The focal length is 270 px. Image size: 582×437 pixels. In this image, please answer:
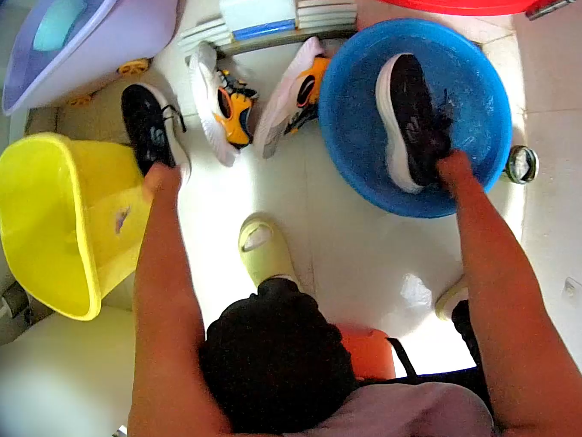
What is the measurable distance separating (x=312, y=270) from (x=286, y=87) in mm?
408

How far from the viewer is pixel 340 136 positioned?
0.441 metres

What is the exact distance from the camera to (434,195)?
18.36 inches

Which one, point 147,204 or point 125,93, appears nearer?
point 147,204

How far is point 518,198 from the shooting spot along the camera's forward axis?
512 mm

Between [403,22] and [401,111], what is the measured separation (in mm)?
196

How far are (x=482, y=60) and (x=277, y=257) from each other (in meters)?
0.612

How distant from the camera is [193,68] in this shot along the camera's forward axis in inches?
16.44

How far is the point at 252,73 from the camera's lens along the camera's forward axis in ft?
1.688

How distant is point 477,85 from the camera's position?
1.253 ft

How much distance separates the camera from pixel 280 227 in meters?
0.591

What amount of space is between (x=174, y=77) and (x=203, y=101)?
0.587 ft

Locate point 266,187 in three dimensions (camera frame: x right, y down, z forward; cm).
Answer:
(-5.4, -6.7, 57.7)

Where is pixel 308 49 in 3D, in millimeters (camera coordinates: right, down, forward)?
(18, -314, 423)

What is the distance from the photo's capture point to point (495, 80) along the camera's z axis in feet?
1.181

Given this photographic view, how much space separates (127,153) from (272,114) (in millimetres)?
313

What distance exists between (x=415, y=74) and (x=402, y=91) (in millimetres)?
49

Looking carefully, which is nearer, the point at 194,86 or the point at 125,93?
the point at 194,86

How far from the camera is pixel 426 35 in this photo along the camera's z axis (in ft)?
1.272

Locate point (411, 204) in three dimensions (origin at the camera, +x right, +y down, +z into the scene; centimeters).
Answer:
(23.0, -2.7, 47.3)
